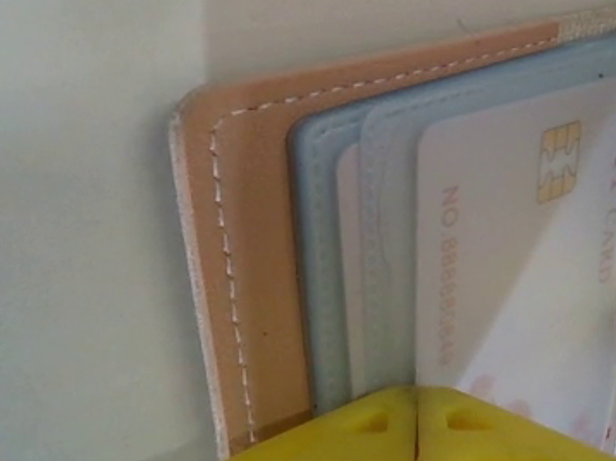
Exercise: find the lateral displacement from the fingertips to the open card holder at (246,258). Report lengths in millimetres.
19 millimetres to the left

